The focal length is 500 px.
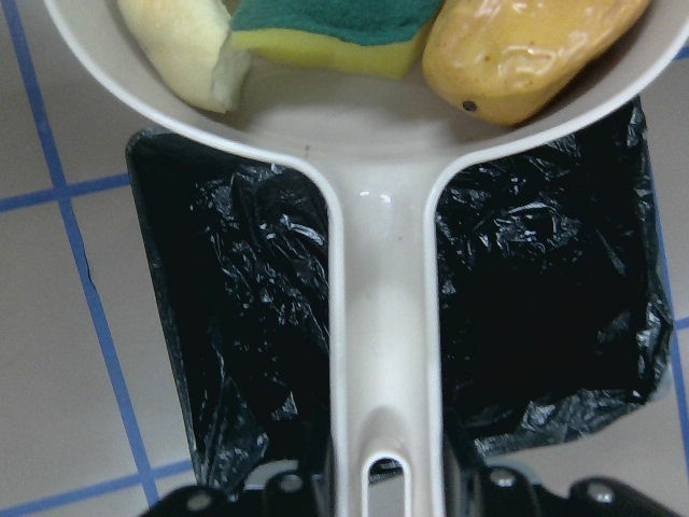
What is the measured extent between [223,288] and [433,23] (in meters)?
0.246

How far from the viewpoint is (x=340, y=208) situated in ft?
0.496

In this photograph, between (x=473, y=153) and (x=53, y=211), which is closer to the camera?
(x=473, y=153)

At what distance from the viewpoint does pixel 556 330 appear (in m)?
0.388

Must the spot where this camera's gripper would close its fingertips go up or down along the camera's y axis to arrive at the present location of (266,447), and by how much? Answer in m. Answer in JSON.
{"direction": "down", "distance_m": 0.084}

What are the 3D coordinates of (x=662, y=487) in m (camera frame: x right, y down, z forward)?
(0.299, 0.215, 0.469)

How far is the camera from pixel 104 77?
0.530 ft

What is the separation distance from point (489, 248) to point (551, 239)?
0.156 feet

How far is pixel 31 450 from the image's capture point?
39.1 centimetres

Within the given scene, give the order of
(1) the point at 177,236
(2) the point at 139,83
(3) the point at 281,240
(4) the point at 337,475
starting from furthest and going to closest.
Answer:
1. (3) the point at 281,240
2. (1) the point at 177,236
3. (2) the point at 139,83
4. (4) the point at 337,475

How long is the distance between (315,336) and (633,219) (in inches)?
9.98

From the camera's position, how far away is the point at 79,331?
388 mm

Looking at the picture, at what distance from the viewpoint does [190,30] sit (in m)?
0.189

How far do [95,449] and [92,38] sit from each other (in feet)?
1.121

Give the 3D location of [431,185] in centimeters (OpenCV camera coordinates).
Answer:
(2.6, -2.3, 15.2)

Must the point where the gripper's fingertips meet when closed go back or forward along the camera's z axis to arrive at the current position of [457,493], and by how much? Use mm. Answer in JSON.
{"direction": "back", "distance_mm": 36}

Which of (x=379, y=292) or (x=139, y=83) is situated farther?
(x=139, y=83)

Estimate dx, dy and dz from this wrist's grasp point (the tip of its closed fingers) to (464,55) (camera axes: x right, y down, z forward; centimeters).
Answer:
(3.1, -13.3, 2.3)

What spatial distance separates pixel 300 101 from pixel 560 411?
28.9cm

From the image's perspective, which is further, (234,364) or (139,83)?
(234,364)

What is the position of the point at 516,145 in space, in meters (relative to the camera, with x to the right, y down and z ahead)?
(0.054, -0.036, 0.158)

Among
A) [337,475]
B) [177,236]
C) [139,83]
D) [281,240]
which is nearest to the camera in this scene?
[337,475]

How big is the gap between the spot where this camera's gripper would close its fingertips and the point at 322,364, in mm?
226

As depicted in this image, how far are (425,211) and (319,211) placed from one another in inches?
9.30

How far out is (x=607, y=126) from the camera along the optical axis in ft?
1.205

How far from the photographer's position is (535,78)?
0.593 ft

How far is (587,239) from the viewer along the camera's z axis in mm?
383
